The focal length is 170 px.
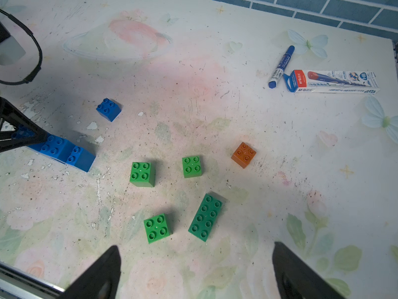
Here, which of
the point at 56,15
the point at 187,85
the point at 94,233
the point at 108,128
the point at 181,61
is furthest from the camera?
the point at 56,15

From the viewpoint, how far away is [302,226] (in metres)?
0.287

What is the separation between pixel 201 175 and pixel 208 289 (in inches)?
6.43

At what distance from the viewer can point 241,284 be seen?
0.253m

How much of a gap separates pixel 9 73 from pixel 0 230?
334mm

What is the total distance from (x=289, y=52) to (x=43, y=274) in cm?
61.1

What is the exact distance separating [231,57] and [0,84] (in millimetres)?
537

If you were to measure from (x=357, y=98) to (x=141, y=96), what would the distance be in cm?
47.5

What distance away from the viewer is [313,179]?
31.7cm

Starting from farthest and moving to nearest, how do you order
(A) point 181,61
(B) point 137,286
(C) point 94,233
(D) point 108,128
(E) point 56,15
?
1. (E) point 56,15
2. (A) point 181,61
3. (D) point 108,128
4. (C) point 94,233
5. (B) point 137,286

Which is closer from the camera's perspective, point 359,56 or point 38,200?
point 38,200

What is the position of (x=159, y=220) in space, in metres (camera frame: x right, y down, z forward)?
(-0.060, 0.098, 0.246)

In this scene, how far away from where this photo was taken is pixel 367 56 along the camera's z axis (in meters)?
0.434

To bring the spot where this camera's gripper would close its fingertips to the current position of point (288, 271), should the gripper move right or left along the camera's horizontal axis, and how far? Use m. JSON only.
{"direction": "right", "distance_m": 0.044}

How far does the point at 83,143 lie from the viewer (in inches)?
12.71

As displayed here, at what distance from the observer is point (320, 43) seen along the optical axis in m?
0.447

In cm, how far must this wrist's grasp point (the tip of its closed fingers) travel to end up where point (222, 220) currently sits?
20.4

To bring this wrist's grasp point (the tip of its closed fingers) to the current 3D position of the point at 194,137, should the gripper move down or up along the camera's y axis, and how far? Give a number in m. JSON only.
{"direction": "up", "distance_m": 0.074}

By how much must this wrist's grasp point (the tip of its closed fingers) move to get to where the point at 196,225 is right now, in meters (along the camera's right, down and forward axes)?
(-0.001, 0.058, 0.167)

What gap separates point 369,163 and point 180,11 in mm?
555

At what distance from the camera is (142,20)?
459mm

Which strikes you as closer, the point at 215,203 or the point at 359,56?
the point at 215,203

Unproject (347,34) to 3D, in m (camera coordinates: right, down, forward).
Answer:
(0.386, -0.280, 0.462)

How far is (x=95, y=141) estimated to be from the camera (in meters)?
0.326

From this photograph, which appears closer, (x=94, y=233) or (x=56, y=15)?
(x=94, y=233)

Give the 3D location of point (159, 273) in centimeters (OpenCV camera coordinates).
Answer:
(-6.3, 17.8, 25.2)

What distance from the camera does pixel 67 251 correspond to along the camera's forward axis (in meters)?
0.256
